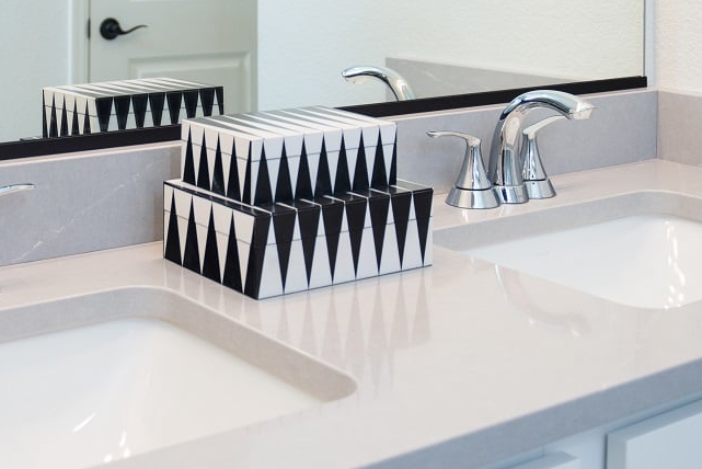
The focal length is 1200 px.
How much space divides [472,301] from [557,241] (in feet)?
1.32

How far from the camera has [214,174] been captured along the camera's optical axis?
1247 millimetres

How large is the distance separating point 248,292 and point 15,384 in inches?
9.5

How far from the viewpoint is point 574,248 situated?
1.58 m

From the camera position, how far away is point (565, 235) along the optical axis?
1.58m

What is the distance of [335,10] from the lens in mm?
1519

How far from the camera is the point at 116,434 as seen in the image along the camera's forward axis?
1095mm

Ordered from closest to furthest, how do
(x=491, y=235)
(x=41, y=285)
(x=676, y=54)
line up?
(x=41, y=285) < (x=491, y=235) < (x=676, y=54)

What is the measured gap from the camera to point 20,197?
4.03 ft

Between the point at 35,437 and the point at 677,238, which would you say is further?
the point at 677,238

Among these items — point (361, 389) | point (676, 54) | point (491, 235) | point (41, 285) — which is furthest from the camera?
point (676, 54)

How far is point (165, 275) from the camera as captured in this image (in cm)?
123

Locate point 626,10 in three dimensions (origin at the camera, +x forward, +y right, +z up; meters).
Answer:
(1.84, 0.42, 0.34)

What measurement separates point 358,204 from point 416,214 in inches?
3.1

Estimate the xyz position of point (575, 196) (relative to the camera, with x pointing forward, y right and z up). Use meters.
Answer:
(1.63, 0.30, 0.05)

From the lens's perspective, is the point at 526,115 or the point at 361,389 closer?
the point at 361,389

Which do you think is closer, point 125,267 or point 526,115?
point 125,267

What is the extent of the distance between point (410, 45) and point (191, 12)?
1.27ft

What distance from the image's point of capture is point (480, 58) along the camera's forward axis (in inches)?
67.1

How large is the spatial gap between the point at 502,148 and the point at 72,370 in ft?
2.30

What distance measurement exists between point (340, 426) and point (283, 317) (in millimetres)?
263

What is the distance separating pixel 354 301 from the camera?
1.19 metres

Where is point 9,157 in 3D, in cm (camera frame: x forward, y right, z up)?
(122, -36, 8)
